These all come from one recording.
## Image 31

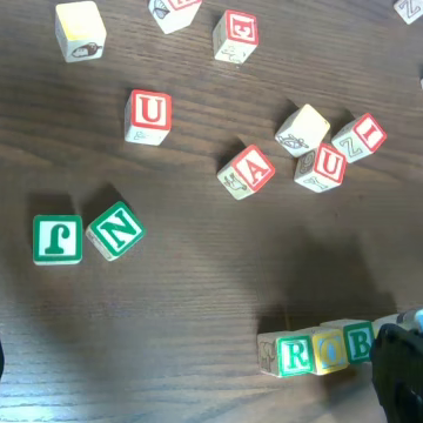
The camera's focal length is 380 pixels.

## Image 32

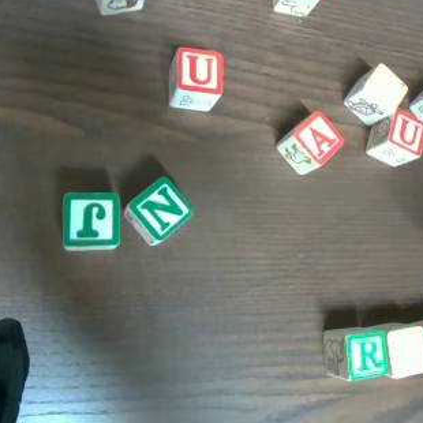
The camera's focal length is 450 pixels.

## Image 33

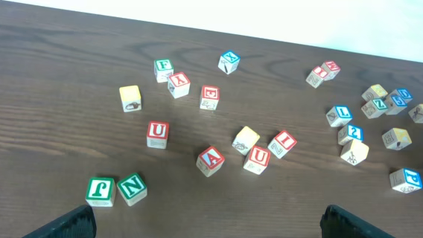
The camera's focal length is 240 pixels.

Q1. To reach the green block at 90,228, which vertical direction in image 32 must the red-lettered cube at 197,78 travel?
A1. down

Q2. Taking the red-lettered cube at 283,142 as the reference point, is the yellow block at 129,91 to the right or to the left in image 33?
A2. left

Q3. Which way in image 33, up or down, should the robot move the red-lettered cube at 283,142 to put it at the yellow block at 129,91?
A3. up

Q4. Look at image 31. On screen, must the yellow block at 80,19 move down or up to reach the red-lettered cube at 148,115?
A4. down

